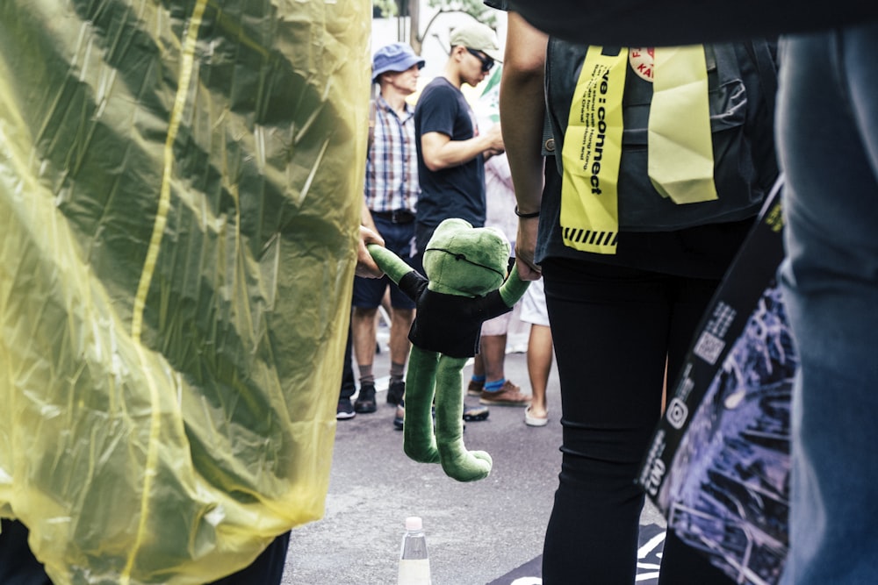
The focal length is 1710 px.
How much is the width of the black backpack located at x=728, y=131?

0.33 m.

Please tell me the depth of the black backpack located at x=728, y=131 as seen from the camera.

2.99 m.

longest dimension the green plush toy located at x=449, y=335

0.51 m.

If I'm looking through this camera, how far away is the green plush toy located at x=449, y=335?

3.45 m.

